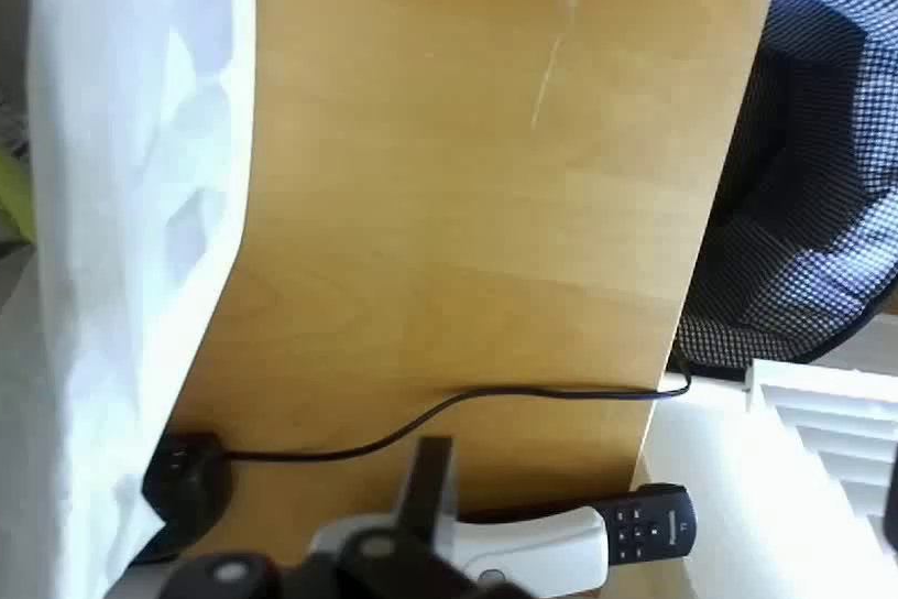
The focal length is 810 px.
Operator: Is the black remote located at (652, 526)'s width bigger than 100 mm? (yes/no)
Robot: No
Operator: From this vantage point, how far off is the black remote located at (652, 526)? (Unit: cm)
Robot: 49.9 cm
